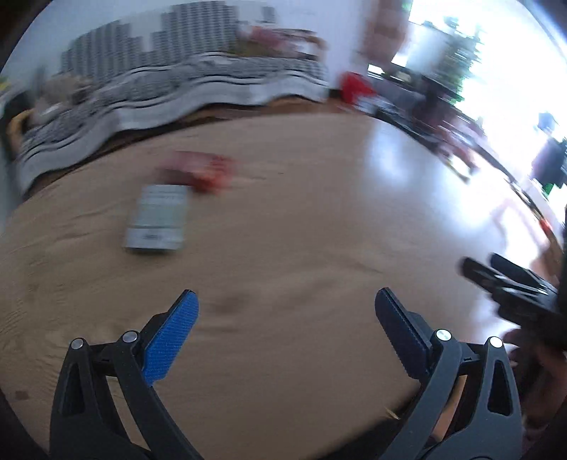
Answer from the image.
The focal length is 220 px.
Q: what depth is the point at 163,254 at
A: 21.5cm
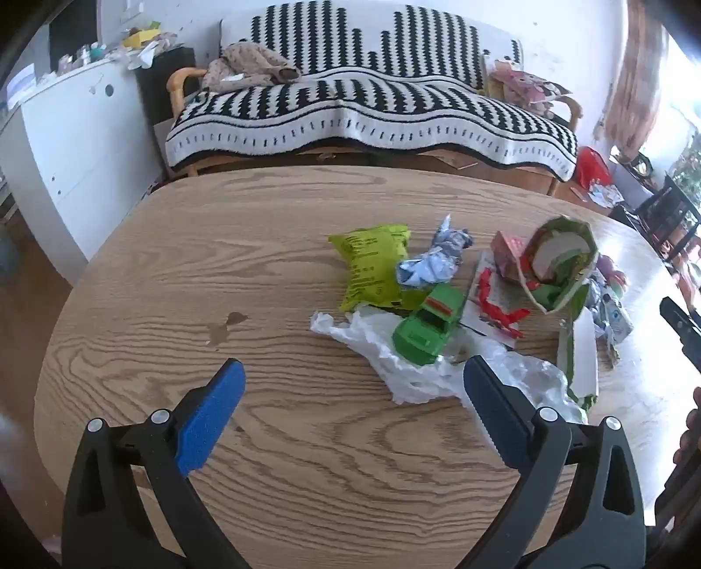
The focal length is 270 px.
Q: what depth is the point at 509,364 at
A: 14.7cm
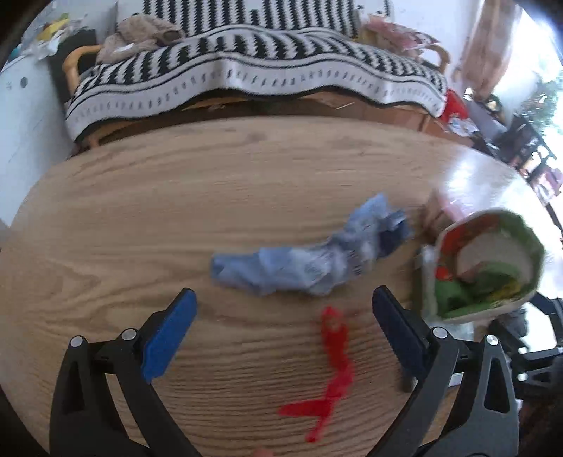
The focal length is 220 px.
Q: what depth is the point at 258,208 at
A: 16.3cm
